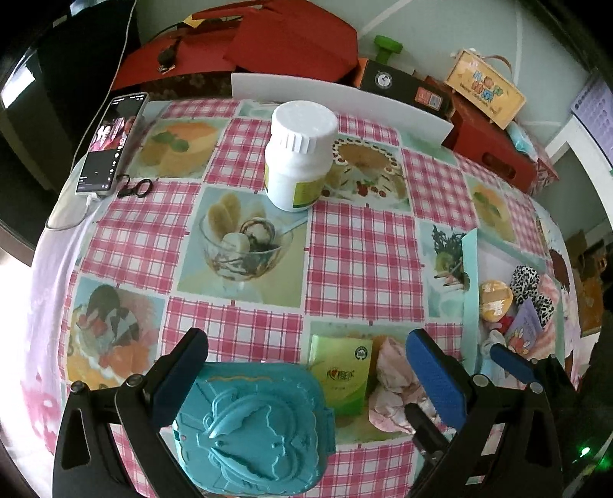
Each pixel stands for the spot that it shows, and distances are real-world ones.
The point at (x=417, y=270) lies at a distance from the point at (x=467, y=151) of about 0.370 m.
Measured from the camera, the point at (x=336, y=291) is 0.207 m away.
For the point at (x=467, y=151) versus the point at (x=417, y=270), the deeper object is the point at (x=467, y=151).
